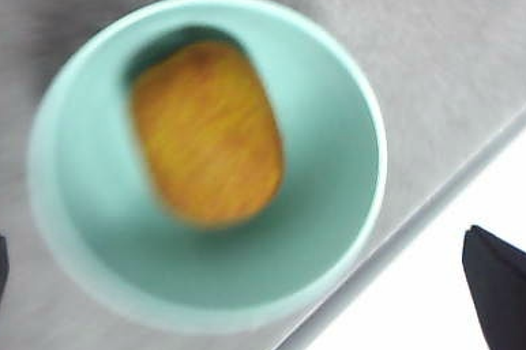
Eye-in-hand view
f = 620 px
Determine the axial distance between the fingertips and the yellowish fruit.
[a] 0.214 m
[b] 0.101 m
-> b
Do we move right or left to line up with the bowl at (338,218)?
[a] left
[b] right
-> b
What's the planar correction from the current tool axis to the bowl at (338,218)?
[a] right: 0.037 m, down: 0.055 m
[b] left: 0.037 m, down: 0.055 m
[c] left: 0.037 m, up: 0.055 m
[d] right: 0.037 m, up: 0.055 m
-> a
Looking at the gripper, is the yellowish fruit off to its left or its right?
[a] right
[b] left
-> b
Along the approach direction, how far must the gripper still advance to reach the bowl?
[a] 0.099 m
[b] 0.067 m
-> a
